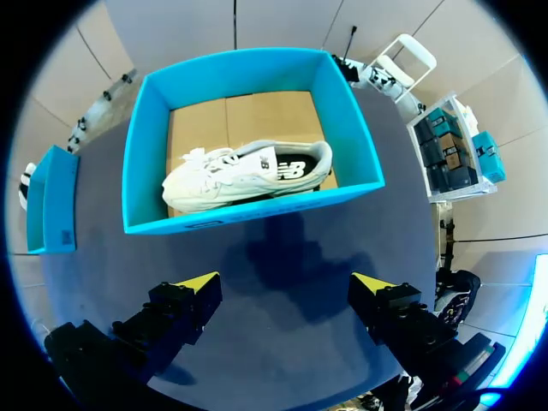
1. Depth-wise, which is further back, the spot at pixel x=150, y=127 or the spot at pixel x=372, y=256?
The spot at pixel x=372, y=256.
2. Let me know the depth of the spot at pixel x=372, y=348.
~34.0cm.
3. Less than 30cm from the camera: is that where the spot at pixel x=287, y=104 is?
No.
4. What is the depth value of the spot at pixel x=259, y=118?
~35.7cm.
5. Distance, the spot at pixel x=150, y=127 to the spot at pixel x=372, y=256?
~53.9cm.
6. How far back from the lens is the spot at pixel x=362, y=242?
~36.5cm.
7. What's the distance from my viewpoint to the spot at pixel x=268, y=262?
~33.1cm.
